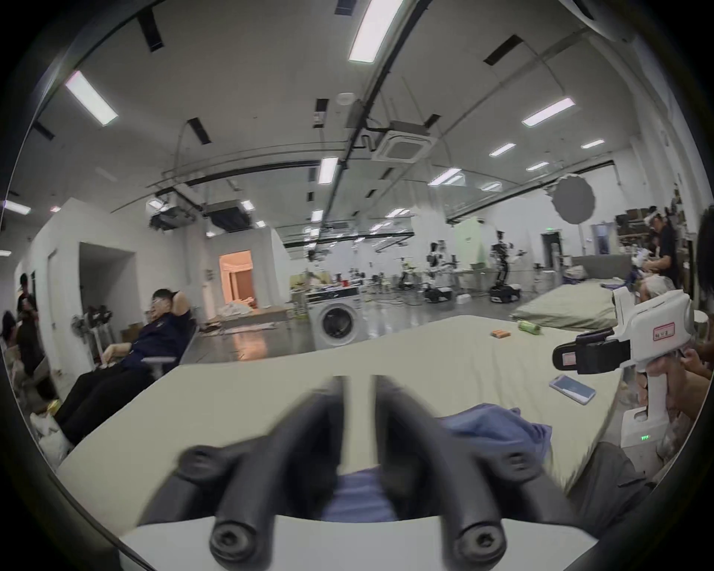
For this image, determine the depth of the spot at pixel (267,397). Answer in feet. 2.1
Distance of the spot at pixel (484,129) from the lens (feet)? 16.2
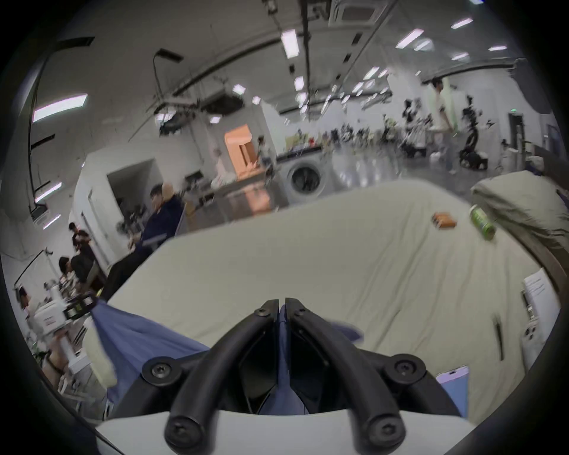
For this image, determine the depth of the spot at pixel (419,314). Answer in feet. 0.8
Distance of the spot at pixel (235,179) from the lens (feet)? 7.4
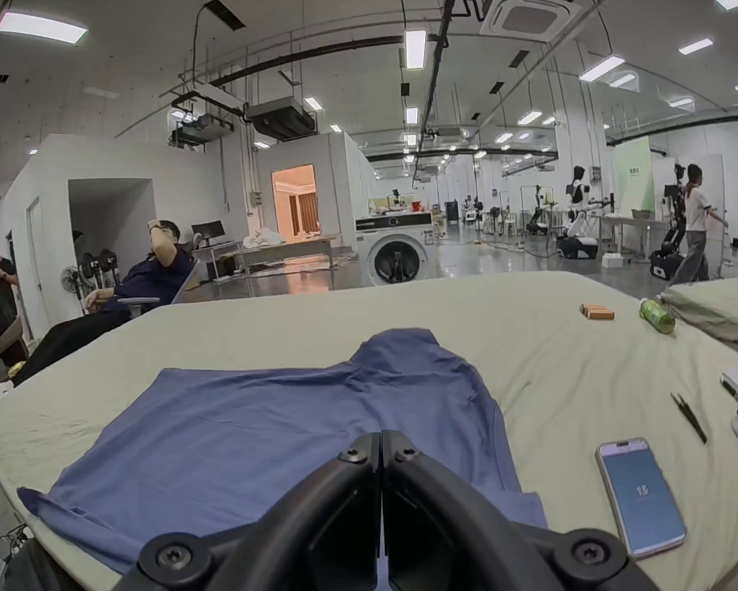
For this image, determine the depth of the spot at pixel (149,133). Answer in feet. 15.5
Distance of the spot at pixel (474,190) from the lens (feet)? 25.5
